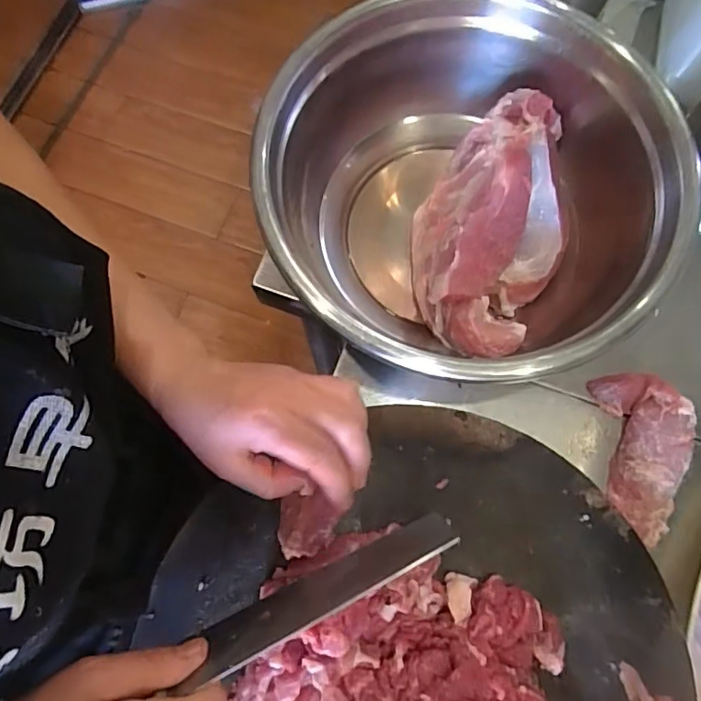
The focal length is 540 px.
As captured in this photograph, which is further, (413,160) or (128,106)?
(128,106)

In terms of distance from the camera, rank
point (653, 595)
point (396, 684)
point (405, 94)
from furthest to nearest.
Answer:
1. point (405, 94)
2. point (653, 595)
3. point (396, 684)

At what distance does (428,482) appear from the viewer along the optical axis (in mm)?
366

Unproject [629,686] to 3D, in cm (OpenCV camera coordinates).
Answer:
(17.3, 20.7, 33.5)

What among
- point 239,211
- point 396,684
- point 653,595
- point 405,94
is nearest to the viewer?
point 396,684

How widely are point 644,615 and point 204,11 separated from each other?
4.965 feet

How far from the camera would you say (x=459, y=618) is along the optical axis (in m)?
0.327

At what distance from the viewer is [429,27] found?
1.306ft

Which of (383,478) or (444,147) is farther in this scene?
(444,147)

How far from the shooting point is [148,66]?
1.302 meters

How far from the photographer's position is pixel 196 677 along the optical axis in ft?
0.923

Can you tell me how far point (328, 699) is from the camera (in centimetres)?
31.1

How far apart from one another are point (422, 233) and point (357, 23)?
16.0 cm

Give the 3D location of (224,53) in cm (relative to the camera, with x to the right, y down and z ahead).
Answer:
(-31.0, -73.5, 130.7)

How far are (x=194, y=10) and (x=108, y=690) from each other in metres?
1.491

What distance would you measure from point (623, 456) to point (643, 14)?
17.98 inches

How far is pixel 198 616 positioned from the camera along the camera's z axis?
1.148 ft

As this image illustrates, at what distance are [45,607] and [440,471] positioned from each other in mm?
238

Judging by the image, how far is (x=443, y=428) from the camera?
377mm

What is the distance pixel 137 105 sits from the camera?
51.24 inches

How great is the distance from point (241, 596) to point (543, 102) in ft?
1.358

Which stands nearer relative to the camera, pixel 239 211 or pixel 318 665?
pixel 318 665

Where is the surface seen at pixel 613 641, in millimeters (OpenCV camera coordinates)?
(167, 184, 343)
